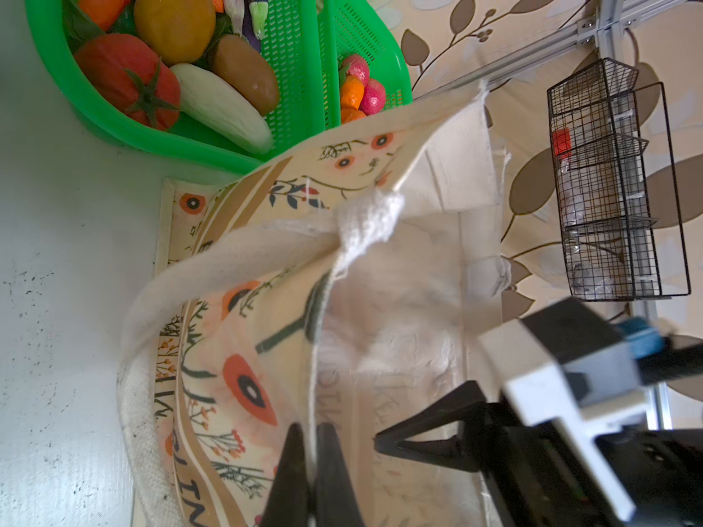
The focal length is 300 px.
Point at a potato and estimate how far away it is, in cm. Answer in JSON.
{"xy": [246, 74], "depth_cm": 33.3}
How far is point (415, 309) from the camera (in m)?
0.29
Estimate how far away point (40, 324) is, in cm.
23.0
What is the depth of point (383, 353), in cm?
31.0
